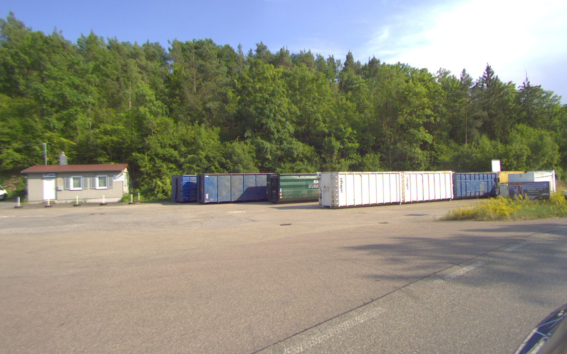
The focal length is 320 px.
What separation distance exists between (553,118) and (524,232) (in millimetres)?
67390

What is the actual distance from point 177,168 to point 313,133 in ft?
71.1

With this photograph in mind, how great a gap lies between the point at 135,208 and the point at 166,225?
11.4m

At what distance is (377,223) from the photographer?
14.2 metres

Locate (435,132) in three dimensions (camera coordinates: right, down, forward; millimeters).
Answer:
(24692, -6961, 51531)

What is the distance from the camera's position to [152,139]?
36.7 meters

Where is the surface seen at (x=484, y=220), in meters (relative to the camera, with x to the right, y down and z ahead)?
(7.64, 1.60, 12.12)

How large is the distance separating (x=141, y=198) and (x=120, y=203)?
3185mm

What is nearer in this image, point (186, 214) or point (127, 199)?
point (186, 214)

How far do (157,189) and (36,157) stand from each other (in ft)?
53.7

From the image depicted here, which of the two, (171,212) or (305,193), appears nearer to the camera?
(171,212)

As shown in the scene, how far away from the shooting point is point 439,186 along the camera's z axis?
28.0 metres

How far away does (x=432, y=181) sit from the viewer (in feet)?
90.1

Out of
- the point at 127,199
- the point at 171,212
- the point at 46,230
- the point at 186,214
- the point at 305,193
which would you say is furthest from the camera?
the point at 127,199

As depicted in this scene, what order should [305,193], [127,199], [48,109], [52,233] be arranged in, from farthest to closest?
[48,109]
[127,199]
[305,193]
[52,233]

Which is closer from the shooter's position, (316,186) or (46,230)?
(46,230)

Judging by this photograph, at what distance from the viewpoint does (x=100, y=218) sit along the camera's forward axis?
19061 millimetres

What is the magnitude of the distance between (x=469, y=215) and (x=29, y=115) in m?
52.5

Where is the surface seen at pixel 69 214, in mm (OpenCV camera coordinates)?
(-14599, 2434, 21954)

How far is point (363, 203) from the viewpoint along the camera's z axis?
23639mm

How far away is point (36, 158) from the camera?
125 ft

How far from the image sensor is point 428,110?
45.1m

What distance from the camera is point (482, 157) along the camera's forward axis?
3909 cm
